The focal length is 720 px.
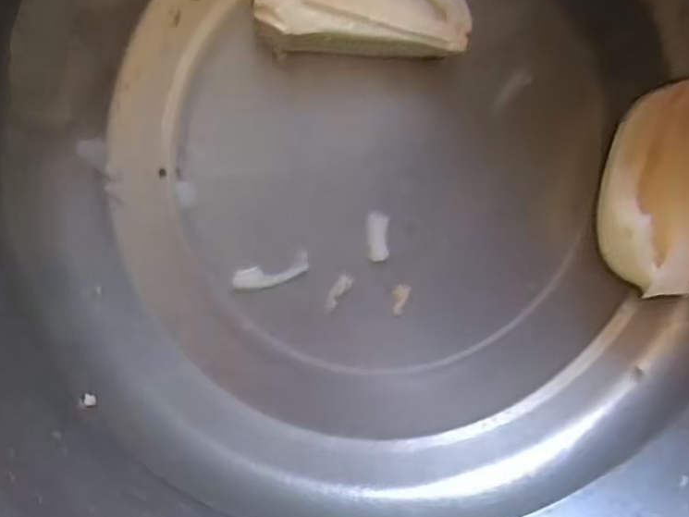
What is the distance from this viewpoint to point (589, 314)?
37.1cm

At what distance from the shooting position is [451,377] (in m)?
0.359

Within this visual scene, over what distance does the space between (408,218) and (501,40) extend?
0.283 ft

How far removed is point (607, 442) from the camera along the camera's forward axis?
363 mm

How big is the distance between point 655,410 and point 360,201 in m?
0.171

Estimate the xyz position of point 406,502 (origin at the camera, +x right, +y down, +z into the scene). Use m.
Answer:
(0.030, 0.120, 0.351)

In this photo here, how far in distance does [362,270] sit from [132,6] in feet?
0.519

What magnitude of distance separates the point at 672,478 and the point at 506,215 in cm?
14.0

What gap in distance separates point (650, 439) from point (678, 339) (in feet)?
0.159

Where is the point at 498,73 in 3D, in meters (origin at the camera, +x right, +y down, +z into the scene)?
(0.065, -0.081, 0.351)

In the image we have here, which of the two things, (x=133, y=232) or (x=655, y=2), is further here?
(x=655, y=2)

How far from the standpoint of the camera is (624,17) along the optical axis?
1.182 feet

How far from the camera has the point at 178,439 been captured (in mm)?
320

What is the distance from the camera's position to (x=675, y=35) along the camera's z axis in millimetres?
363

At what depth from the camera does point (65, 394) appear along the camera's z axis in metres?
0.294

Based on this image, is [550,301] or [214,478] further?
[550,301]

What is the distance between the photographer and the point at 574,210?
0.366 meters

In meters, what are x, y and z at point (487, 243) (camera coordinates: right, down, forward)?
(0.065, -0.005, 0.360)

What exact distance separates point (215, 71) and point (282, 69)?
0.097 ft

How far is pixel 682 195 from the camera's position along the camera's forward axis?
0.345 m
